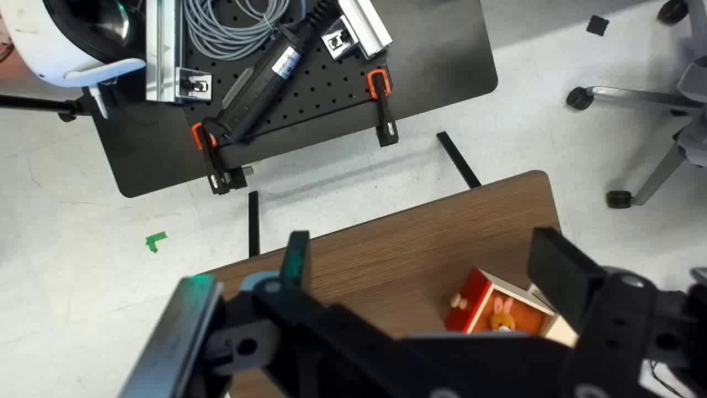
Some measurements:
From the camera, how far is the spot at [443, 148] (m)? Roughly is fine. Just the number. 1.39
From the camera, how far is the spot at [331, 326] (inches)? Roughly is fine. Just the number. 4
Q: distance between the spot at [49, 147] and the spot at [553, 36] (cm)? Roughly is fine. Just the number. 171
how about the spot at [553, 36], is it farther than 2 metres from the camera No.
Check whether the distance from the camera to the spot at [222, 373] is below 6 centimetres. No.
